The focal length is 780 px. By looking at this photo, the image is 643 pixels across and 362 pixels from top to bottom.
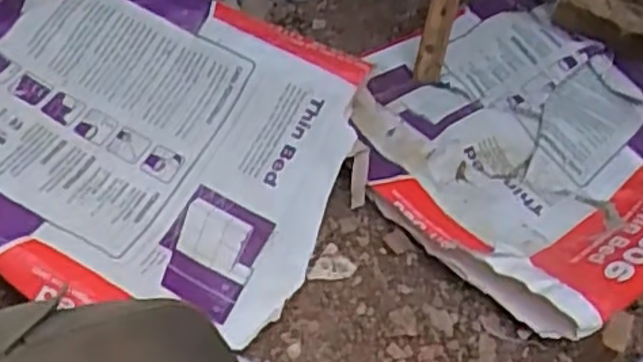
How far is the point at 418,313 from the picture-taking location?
31.26 inches

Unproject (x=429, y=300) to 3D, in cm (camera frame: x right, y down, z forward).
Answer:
(10.8, 12.0, 80.2)

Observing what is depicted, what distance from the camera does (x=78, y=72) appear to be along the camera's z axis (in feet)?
2.830

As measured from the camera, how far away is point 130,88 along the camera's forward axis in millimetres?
858

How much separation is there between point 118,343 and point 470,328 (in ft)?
1.462

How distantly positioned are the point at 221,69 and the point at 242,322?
0.917ft

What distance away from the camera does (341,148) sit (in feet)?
2.763

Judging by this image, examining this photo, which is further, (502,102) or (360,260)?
(502,102)

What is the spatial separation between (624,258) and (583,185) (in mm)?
111

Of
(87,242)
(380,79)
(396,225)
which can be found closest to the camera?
(87,242)

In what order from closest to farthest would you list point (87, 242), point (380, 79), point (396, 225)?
point (87, 242)
point (396, 225)
point (380, 79)

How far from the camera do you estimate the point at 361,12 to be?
1023 millimetres

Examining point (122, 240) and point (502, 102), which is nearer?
point (122, 240)

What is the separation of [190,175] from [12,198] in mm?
179

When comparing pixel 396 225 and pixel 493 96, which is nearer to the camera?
pixel 396 225

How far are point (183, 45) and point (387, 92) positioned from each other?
257mm

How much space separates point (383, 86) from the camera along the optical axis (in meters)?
0.950

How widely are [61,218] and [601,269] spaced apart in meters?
0.539

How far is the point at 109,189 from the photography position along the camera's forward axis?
79.9 cm

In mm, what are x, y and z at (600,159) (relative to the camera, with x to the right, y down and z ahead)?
(319, -25, 912)

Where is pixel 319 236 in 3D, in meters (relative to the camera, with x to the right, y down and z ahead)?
(-0.002, 0.059, 0.835)

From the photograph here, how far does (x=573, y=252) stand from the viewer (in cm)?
82.3

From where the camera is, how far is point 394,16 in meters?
1.039
